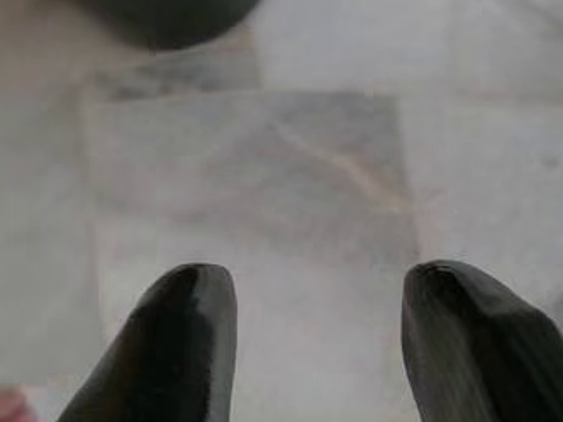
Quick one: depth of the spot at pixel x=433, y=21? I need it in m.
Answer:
~0.678 m
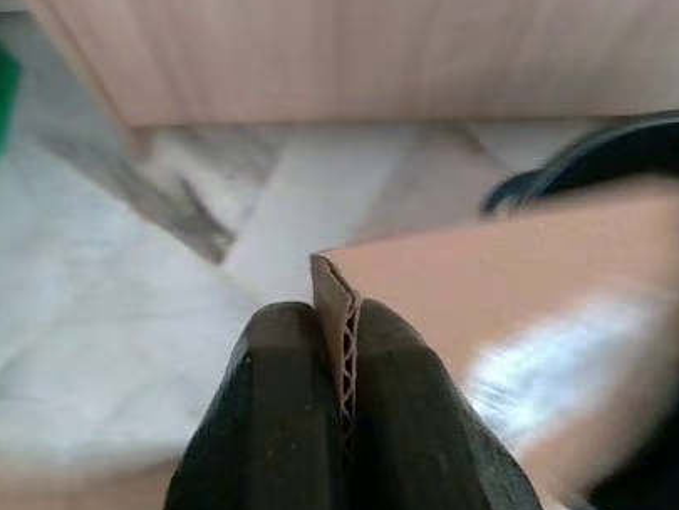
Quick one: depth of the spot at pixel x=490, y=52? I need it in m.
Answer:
~0.594 m
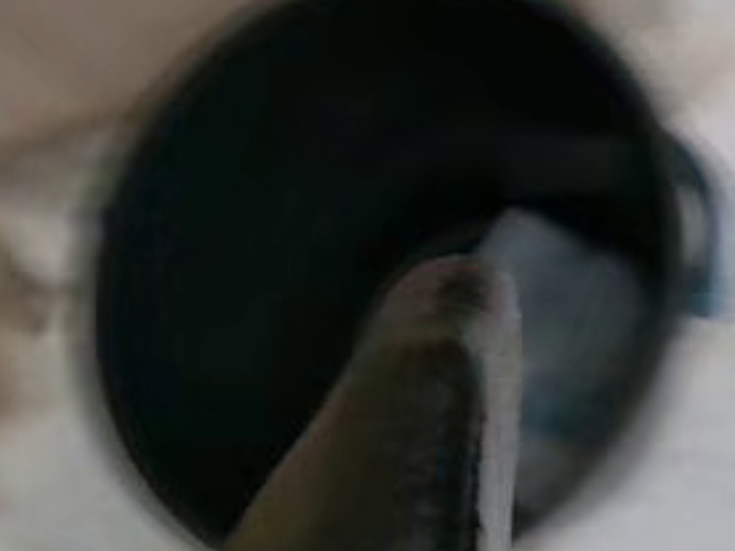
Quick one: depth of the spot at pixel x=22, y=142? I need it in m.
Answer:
~0.904 m
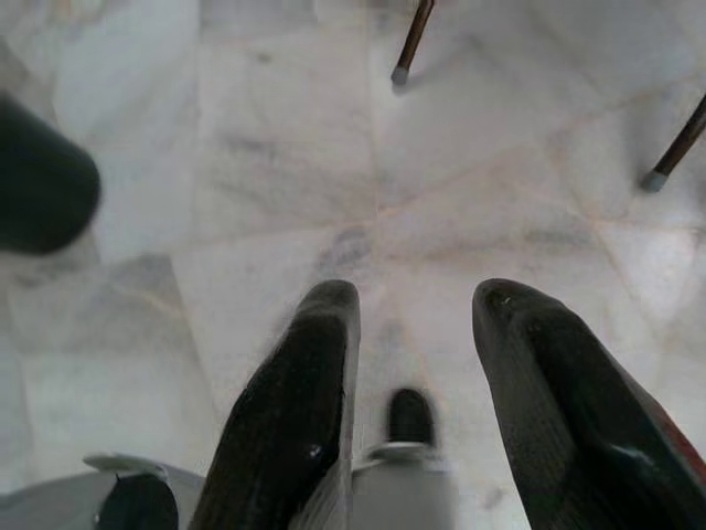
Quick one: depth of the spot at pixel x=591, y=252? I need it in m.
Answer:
~0.646 m
